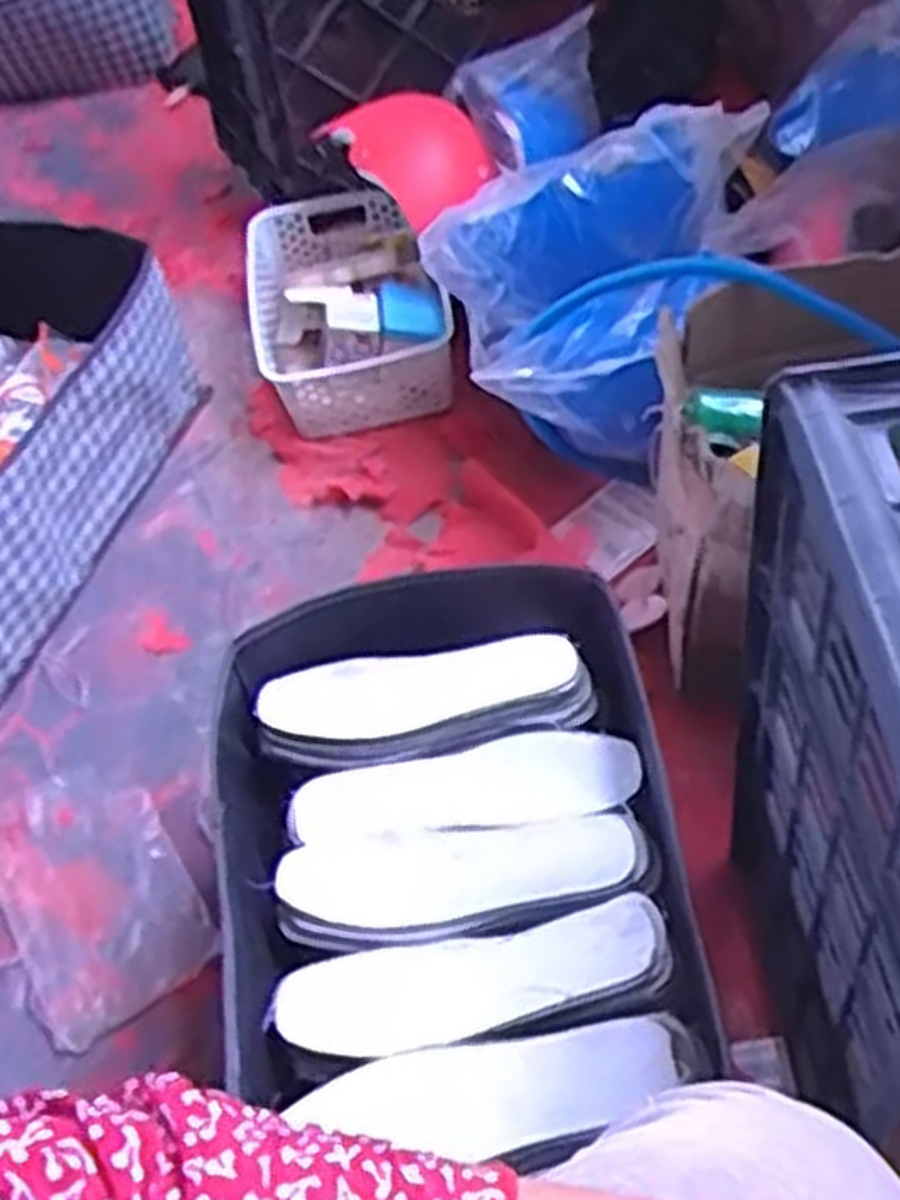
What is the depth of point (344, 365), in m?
1.243
